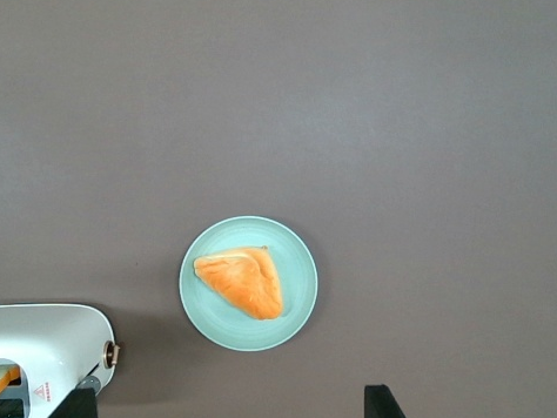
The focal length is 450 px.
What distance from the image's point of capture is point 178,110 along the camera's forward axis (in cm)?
65.4

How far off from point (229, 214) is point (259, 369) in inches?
9.53

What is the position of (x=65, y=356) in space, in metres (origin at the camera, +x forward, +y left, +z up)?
(0.525, 0.256, -0.177)

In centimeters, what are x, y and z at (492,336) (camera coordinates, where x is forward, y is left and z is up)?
(69.2, -32.7, -19.6)

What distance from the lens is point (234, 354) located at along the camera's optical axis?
68.0 centimetres

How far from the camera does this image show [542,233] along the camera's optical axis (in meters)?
0.685

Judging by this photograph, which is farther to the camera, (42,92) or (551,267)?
(551,267)

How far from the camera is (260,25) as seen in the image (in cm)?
65.1

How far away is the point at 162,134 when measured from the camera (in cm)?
65.5

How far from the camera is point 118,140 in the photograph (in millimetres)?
654

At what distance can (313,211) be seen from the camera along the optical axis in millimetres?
670

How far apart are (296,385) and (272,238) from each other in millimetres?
232

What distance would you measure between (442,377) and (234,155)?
464 mm

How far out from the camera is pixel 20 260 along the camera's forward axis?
2.165 ft

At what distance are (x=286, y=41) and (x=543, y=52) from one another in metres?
0.370

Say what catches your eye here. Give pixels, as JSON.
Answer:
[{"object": "toaster button", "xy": [89, 384]}]
